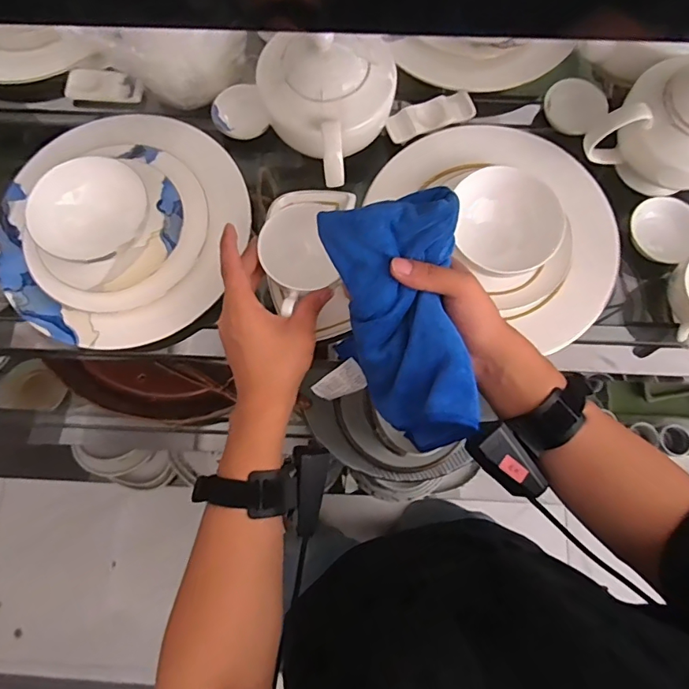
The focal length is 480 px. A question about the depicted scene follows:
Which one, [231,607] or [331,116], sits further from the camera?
[331,116]

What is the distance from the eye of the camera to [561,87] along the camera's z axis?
527 mm

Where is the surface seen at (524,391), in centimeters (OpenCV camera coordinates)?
(14.1, 3.6, 37.1)

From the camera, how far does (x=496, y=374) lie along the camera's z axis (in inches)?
14.80

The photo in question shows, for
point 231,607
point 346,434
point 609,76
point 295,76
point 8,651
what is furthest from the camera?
point 8,651

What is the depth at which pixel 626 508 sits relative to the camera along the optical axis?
36.7 cm

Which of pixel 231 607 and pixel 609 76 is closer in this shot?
pixel 231 607

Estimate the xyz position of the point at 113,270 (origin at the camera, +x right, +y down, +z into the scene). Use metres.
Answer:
(-0.234, -0.075, 0.491)

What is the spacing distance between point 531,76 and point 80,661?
1795 mm

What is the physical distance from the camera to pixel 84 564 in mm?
1505

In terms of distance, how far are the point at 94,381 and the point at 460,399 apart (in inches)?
26.86

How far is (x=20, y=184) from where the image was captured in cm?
53.4

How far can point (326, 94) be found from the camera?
0.452 m

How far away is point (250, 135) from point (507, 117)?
0.314 metres

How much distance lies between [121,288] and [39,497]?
4.316 ft

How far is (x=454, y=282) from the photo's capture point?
0.348 m

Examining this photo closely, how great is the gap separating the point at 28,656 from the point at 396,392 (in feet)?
5.222

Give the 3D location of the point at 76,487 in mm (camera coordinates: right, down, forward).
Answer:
(-838, 446, 1533)

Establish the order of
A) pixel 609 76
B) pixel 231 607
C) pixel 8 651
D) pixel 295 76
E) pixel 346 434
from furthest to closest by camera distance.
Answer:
pixel 8 651 > pixel 346 434 > pixel 609 76 > pixel 295 76 > pixel 231 607

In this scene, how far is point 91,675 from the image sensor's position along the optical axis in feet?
4.684

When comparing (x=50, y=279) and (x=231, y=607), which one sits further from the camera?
(x=50, y=279)

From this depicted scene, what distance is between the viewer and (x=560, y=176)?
502mm

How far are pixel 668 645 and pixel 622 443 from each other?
14.4cm
